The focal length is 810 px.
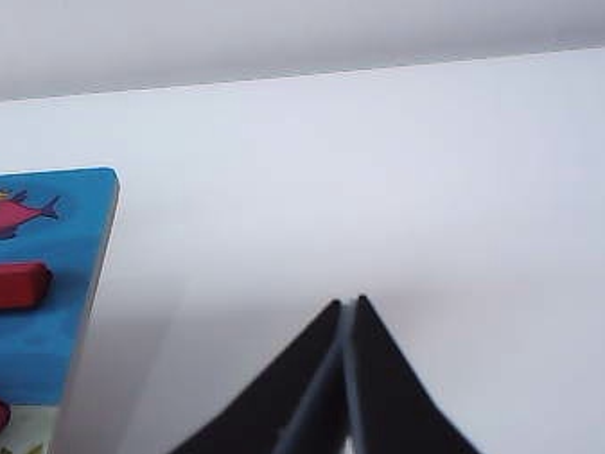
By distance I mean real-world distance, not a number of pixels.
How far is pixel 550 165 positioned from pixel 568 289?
0.103 m

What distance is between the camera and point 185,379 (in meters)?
0.308

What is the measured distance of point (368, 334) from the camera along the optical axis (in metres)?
0.109

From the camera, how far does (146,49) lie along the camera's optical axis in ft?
1.906

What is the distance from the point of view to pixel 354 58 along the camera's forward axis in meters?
0.567

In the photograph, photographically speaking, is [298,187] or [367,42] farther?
[367,42]

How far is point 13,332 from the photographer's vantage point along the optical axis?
0.879ft

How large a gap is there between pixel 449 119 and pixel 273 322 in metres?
0.193

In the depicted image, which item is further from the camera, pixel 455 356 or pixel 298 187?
pixel 298 187

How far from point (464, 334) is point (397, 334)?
2.5 cm

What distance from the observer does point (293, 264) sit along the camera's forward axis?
36.2 centimetres

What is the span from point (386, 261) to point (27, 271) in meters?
0.148

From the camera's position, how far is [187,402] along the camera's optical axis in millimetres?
297

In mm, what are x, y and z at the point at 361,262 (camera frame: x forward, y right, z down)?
(355, 26, 16)

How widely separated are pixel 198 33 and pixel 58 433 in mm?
375

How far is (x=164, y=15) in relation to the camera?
0.566 meters

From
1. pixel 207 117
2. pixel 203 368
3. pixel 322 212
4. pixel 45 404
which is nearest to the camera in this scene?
pixel 45 404

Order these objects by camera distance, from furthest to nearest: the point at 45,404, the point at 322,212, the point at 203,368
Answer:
the point at 322,212 → the point at 203,368 → the point at 45,404

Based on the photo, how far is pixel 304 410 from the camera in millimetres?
88

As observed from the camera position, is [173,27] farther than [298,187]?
Yes

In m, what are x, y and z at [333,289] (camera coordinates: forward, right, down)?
(0.341, 0.013, 0.026)

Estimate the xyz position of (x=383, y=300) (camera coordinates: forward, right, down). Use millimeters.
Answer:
(330, 33, 30)

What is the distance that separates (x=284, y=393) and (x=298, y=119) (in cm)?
41.2
